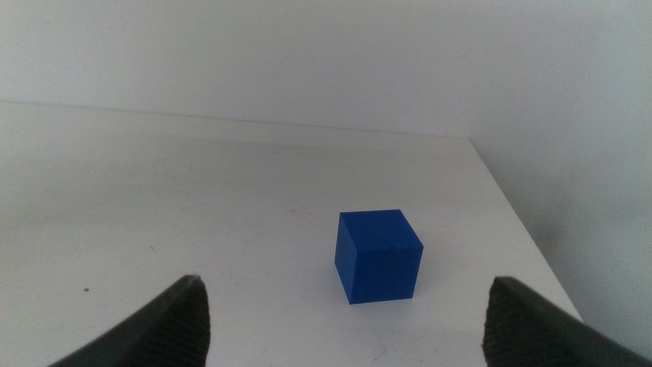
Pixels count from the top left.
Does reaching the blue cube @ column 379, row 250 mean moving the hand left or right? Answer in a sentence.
Horizontally, the blue cube @ column 379, row 250 is offset from the gripper to the right.
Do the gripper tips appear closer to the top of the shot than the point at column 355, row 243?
No.
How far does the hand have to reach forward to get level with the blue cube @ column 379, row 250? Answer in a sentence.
The gripper's remaining advance to be level with the blue cube @ column 379, row 250 is 19.0 cm.
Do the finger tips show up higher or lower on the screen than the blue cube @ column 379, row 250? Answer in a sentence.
The finger tips are lower in the picture.
